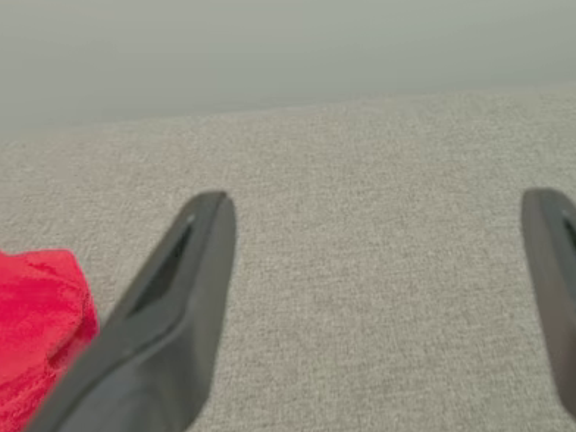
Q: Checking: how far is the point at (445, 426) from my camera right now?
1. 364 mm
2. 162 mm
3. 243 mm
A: 3. 243 mm
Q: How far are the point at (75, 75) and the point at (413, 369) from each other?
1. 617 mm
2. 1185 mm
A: 1. 617 mm
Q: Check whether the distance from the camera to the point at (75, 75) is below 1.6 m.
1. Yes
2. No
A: 1. Yes
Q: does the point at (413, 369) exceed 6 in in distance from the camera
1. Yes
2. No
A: 1. Yes
